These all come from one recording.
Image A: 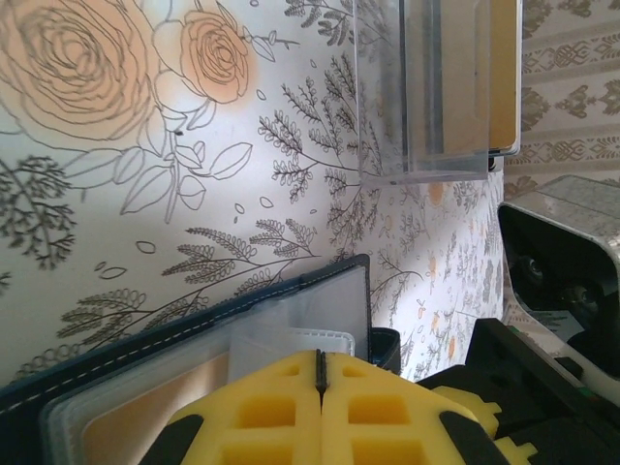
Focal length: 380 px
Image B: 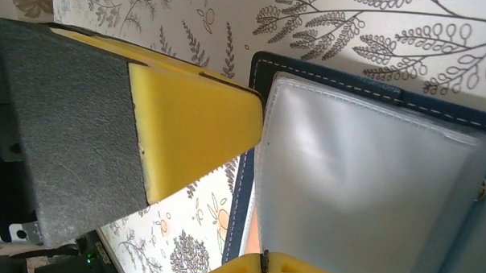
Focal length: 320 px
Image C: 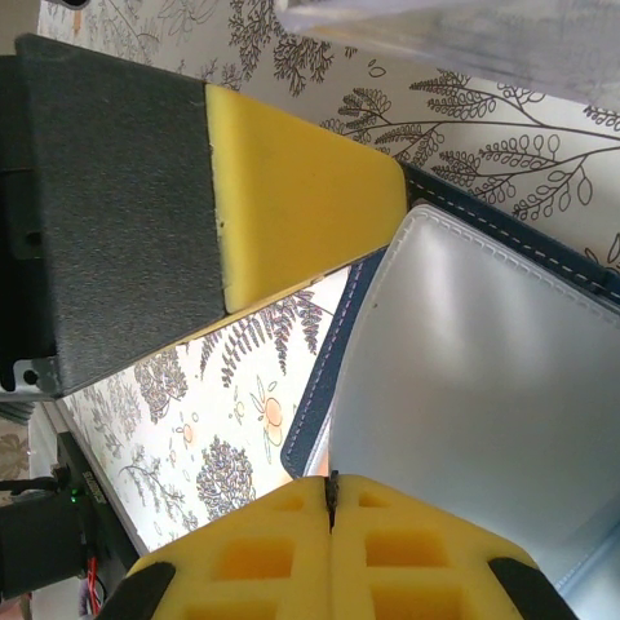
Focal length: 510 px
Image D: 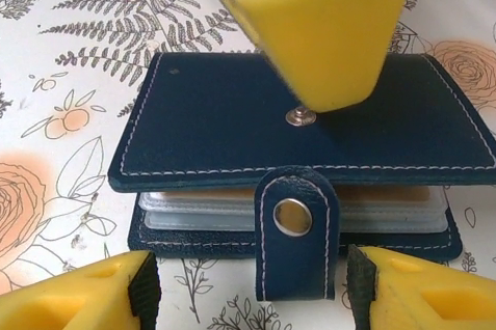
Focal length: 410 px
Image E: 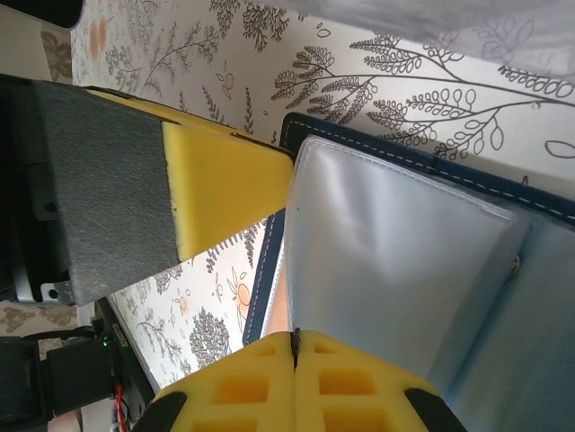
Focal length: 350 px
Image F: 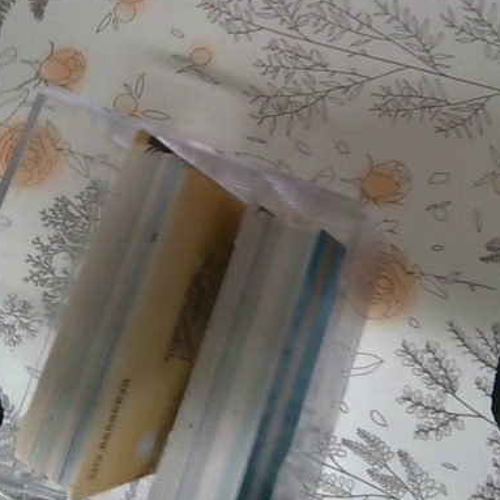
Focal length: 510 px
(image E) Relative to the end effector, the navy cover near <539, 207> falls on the right.
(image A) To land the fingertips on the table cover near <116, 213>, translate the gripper 2 inches to the left, 1 inch up and 1 inch forward.
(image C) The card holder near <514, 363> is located 2 inches from the end effector's fingertips.
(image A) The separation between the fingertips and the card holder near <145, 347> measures 2 inches.
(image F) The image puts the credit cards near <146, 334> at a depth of 5 inches.
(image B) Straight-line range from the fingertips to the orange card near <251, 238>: 2 inches.
